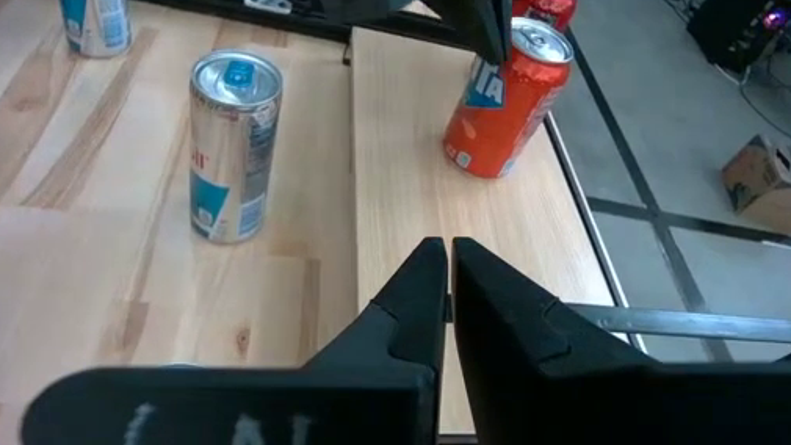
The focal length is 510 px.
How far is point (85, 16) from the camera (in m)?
0.428
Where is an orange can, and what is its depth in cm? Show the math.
Pixel: (511, 96)
Opposite edges: (459, 167), (551, 25)
Size in pixels = sqrt((551 - 459)^2 + (167 - 25)^2) = 169 px
Actual size ≈ 13.3 cm
Depth = focal length * actual size / size in pixels = 510 * 13.3 / 169 = 40.1 cm
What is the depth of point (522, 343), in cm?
6.3
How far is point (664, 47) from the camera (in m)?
3.071
